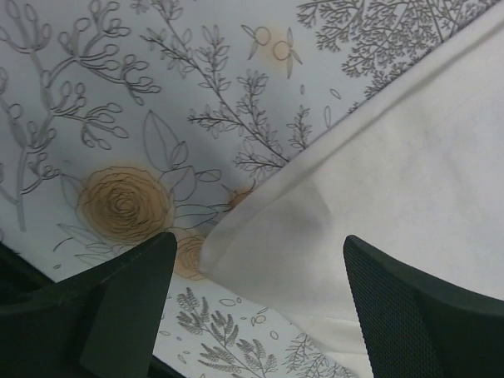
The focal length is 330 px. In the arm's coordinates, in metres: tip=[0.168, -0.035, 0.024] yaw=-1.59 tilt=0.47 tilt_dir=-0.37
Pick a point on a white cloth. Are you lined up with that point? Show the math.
White cloth: at (424, 174)
Going straight down, the gripper lands at: (253, 230)
Offset right in the image: about 0.084 m
Offset up in the image: about 0.026 m
Image right, in the arm's axes = (cos(yaw), sin(yaw)) = (cos(-1.59), sin(-1.59)) = (-0.019, -1.000)
Image up, in the arm's axes = (-sin(yaw), cos(yaw)) = (1.000, -0.019)
Move = offset right * image right + offset up * image up = 0.084 * (-0.019, -1.000) + 0.026 * (1.000, -0.019) = (0.024, -0.084) m
Goal = tip + move = (0.168, -0.035) + (0.024, -0.084) = (0.192, -0.119) m
Length of the move = sqrt(0.024^2 + (-0.084)^2) = 0.087 m
Lined up (within 0.02 m)? 0.087 >= 0.02, so no
